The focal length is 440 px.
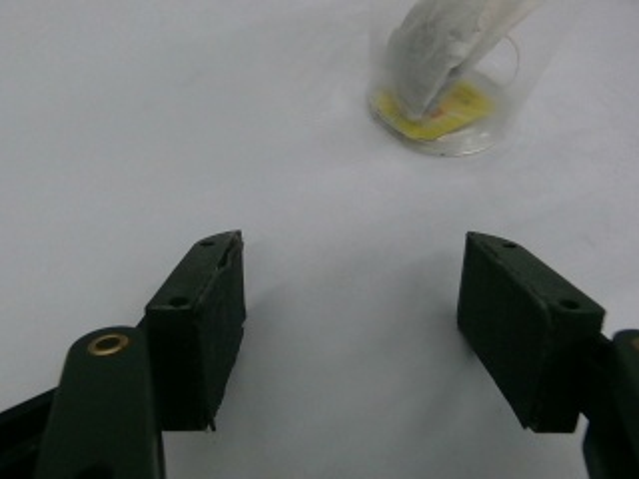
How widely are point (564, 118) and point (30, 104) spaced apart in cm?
18.6

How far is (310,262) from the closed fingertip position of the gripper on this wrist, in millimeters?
11

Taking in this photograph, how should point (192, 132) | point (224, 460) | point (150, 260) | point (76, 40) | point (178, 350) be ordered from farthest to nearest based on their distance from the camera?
point (76, 40) → point (192, 132) → point (150, 260) → point (224, 460) → point (178, 350)

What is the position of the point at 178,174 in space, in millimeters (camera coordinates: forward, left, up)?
(135, 44, 20)

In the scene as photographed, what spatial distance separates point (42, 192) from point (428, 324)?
12.1 cm

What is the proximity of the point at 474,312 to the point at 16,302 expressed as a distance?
0.114 metres

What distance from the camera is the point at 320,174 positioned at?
13.5 cm

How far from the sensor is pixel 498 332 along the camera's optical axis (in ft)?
0.258

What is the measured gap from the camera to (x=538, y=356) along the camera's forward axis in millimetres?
66

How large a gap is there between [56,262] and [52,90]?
0.075 meters

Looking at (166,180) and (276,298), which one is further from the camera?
(166,180)

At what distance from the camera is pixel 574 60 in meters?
0.162

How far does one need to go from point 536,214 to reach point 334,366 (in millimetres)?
74

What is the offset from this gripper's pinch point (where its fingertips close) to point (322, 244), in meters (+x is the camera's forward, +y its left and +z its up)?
(0.008, 0.007, 0.006)

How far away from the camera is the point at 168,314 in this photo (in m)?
0.064

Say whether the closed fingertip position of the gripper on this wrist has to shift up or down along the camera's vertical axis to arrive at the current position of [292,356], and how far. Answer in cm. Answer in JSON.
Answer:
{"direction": "down", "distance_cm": 2.1}

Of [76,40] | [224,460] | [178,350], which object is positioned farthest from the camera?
[76,40]

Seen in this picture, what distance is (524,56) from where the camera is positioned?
0.537 ft

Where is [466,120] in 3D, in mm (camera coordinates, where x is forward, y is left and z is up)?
(142, -48, 39)

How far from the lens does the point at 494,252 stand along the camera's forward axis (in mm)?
82

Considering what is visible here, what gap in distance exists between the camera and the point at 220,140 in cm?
14.2

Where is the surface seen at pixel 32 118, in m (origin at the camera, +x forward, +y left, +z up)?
(0.149, 0.100, 0.042)

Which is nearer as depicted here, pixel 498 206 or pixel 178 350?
pixel 178 350

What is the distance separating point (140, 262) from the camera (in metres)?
0.119

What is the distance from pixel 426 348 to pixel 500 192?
5.5 centimetres

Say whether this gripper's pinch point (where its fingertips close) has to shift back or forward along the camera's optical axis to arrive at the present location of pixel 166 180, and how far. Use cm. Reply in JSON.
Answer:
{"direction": "forward", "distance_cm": 2.0}

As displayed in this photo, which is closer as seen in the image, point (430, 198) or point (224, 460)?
point (224, 460)
